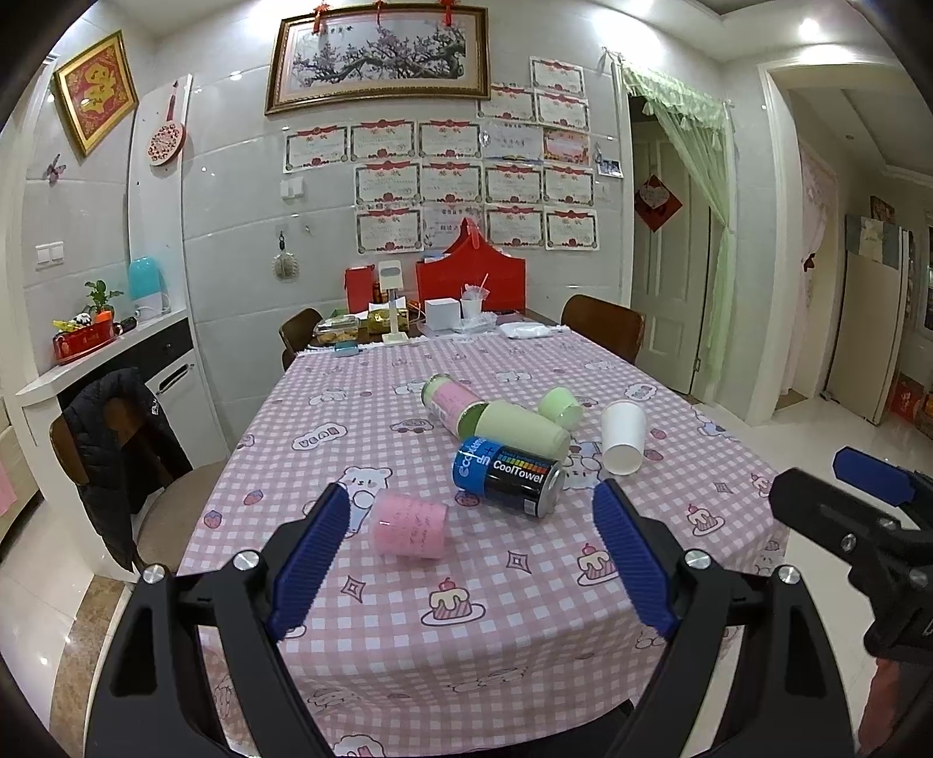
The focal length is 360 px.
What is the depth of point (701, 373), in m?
2.162
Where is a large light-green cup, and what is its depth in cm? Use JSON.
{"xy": [522, 429], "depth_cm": 42.5}
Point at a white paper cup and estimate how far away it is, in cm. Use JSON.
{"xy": [623, 437], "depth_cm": 42.0}
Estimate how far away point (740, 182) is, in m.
1.499
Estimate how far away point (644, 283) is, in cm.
233.3
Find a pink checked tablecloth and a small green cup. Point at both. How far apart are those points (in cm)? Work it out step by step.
Pink checked tablecloth: pixel (466, 628), depth: about 24.9 cm
Small green cup: pixel (561, 408), depth: about 51.7 cm
Offset across the image: about 21.8 cm
Depth offset = 51.7 - 24.9 = 26.8 cm
Distance = sqrt(offset across the image^2 + depth offset^2) = sqrt(21.8^2 + 26.8^2) = 34.5 cm
